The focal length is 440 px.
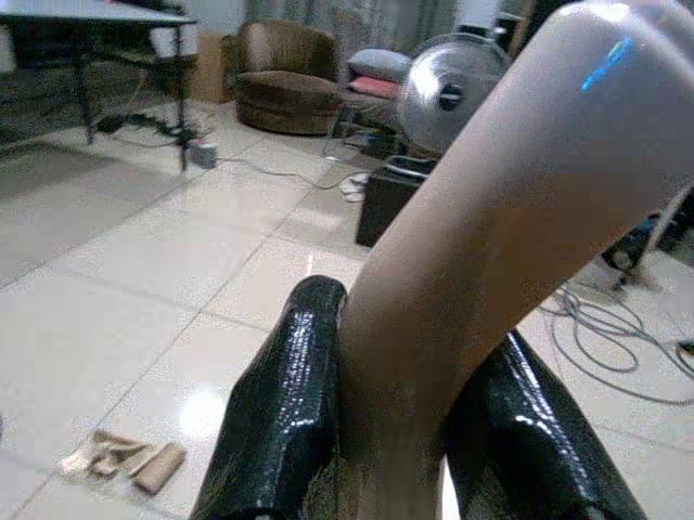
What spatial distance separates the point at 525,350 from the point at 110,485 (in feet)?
3.005

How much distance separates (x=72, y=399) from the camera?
90.1 cm

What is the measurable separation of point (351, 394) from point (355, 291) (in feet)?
0.052

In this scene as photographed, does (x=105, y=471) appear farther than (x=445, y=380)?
Yes

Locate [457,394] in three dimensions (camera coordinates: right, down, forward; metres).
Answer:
(0.016, 0.021, 0.065)

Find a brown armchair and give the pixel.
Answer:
(286, 91)

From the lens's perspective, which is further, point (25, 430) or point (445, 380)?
point (25, 430)

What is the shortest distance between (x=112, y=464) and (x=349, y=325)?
3.011 feet

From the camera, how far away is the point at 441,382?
6.3cm

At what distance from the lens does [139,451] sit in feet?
2.695

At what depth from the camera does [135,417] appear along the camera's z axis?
88.8 centimetres

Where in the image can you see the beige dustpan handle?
(511, 195)

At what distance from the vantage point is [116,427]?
0.864 metres

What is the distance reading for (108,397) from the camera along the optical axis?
3.007ft

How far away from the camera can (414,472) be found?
72 mm

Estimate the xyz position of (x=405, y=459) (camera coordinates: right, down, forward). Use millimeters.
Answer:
(9, 33, 70)

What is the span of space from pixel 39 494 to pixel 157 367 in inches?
12.14

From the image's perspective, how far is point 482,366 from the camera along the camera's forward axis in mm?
63
